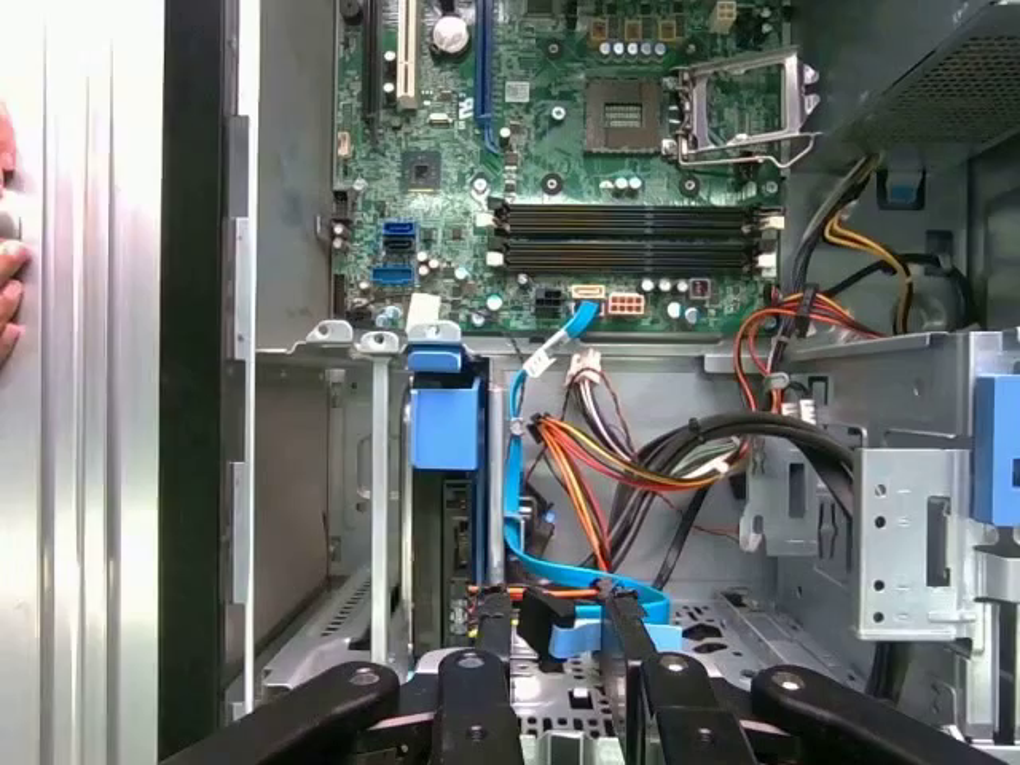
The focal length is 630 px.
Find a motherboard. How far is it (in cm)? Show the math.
Position in the image: (515, 184)
Edges: (333, 167), (781, 167)
Size in pixels = 781 - 333 = 448 px
True size ≈ 24.5 cm
Depth = focal length × true size / size in pixels = 630 × 24.5 / 448 = 34.5 cm
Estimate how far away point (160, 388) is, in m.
0.190
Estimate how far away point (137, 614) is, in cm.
36.8
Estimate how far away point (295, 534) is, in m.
0.294
